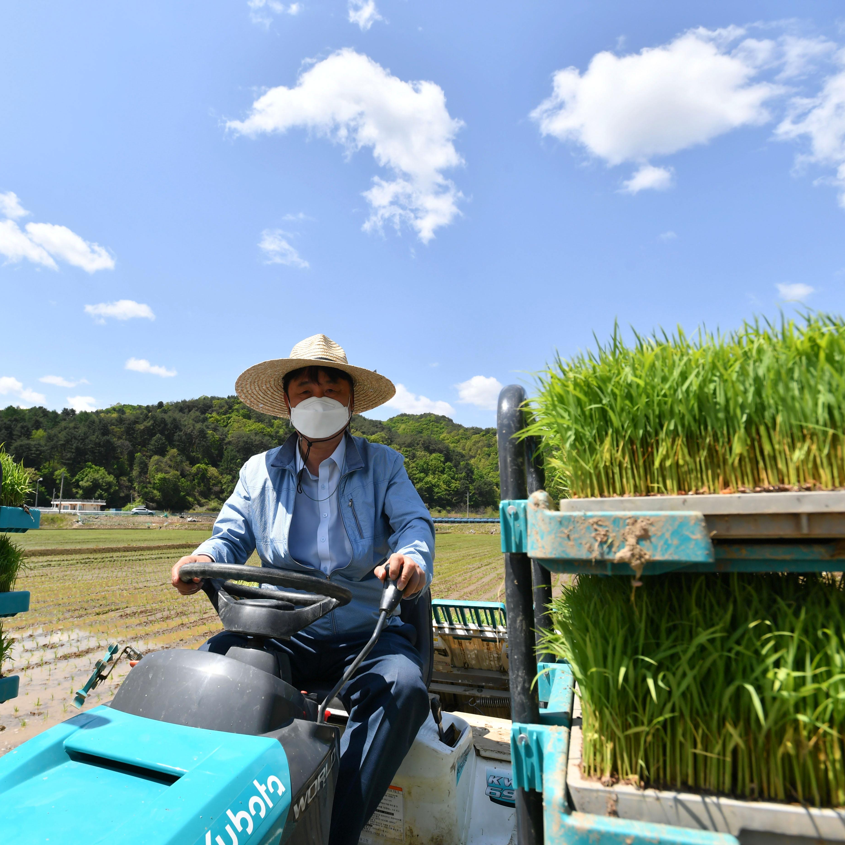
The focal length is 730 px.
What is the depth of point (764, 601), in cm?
92.7
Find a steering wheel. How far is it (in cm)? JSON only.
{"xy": [266, 601], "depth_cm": 142.7}
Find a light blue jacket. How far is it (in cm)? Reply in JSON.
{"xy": [364, 523], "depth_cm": 186.9}
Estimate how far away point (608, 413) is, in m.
0.991
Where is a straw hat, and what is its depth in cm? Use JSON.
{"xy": [303, 356], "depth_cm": 208.2}
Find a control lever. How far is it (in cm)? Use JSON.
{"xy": [374, 637], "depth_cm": 132.0}
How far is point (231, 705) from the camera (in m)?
1.251
